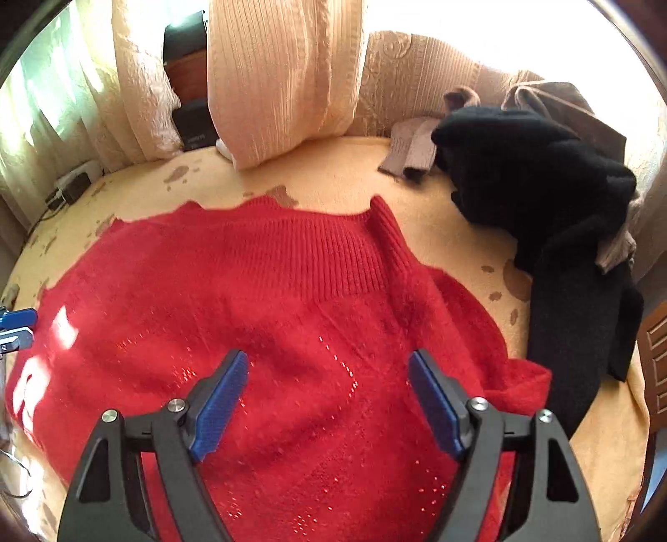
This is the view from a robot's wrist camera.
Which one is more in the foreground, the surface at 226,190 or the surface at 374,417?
The surface at 374,417.
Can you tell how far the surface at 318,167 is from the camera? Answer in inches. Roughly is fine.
~11 in.
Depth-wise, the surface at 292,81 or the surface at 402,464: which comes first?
The surface at 402,464.
